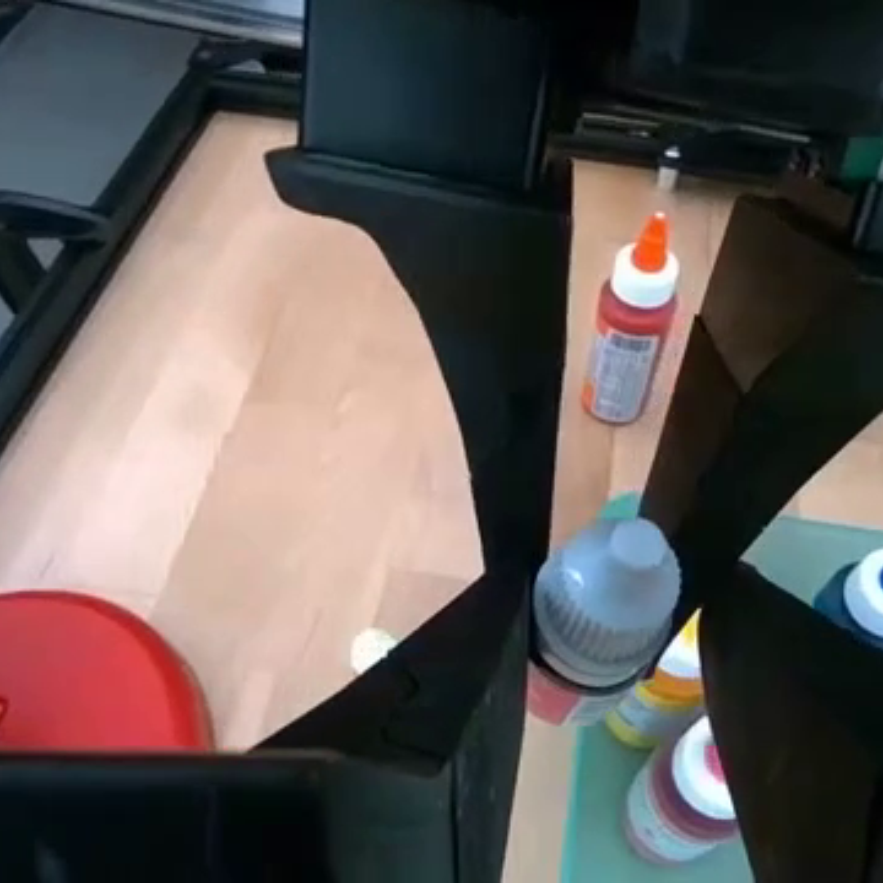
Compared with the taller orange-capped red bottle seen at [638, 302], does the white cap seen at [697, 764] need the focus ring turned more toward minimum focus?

Yes

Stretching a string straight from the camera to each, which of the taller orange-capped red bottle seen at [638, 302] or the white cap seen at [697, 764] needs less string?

The white cap

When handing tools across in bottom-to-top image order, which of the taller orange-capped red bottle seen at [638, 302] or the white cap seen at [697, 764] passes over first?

The white cap

